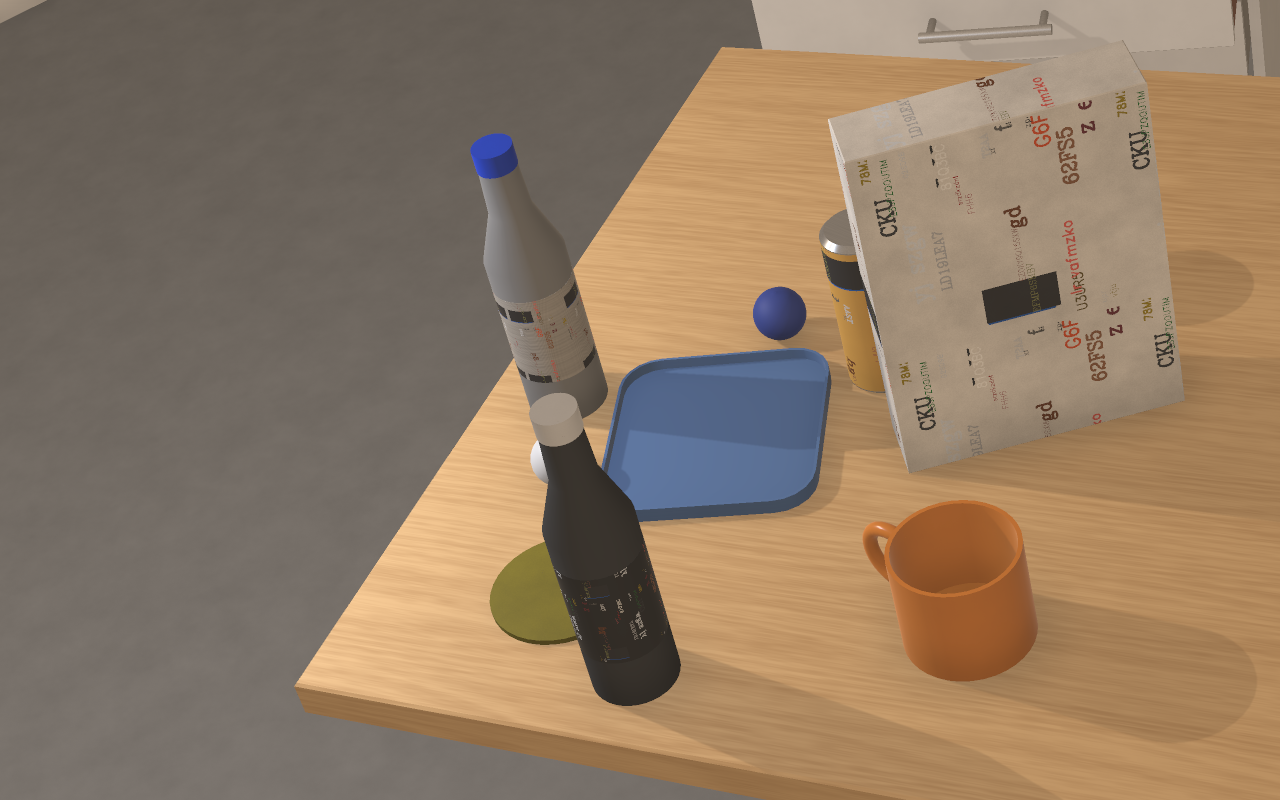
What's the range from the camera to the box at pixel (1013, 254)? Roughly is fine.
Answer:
6 ft
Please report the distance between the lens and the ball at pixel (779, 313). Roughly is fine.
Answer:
6 ft
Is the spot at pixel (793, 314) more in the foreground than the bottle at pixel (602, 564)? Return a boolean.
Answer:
false
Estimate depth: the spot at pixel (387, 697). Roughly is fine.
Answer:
6 ft
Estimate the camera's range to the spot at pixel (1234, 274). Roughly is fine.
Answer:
6 ft
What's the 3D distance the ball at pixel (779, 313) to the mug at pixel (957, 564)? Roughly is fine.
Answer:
1 ft
